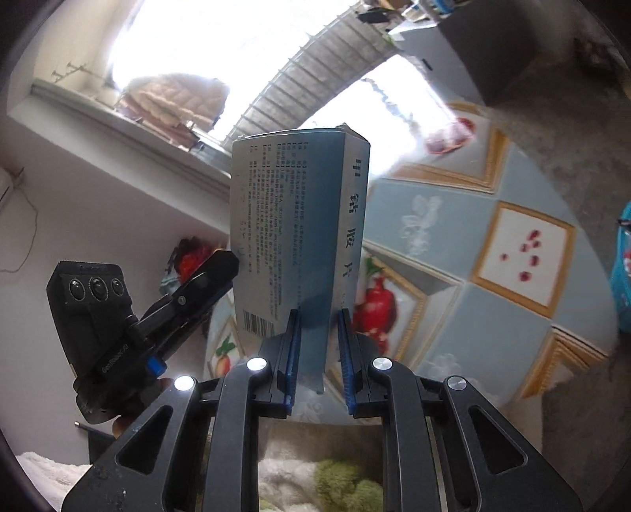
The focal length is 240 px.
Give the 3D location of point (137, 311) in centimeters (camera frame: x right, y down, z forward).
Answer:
(-122.8, 33.7, 125.3)

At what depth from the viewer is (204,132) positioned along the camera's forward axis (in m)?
1.665

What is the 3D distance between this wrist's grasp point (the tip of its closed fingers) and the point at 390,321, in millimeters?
98

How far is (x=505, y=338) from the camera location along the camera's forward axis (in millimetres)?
126

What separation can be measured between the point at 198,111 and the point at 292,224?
6.845 feet

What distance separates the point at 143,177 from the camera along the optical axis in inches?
42.82

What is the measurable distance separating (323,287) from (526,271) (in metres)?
0.147

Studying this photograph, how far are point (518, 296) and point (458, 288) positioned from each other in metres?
0.051

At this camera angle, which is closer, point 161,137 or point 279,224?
point 279,224

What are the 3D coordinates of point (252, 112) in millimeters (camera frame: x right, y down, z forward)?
(-691, -1476, 2015)

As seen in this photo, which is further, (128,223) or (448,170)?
(128,223)

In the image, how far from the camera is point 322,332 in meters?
0.119

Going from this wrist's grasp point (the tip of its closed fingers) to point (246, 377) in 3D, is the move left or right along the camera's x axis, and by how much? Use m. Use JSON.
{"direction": "left", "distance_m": 0.025}

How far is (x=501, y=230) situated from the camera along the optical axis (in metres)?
0.153

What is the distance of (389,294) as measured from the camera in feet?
0.708

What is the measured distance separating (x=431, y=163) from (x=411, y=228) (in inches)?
3.26

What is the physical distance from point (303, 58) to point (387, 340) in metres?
2.319

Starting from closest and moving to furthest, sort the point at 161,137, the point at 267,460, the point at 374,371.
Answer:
the point at 374,371, the point at 267,460, the point at 161,137

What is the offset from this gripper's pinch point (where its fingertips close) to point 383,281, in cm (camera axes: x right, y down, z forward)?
(5.7, -1.7, 9.7)

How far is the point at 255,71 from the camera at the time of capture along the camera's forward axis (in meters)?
1.645

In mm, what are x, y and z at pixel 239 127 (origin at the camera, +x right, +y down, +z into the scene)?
(-858, -1384, 2145)

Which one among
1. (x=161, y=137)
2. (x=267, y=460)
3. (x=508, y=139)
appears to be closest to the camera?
(x=508, y=139)

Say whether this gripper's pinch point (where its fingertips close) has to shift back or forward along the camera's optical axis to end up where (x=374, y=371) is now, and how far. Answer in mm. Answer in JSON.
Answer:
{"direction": "back", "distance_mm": 55}

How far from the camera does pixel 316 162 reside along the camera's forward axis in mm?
95

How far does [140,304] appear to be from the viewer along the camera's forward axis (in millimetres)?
1272

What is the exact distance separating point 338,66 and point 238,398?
239.3 centimetres

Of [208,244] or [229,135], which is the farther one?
[229,135]
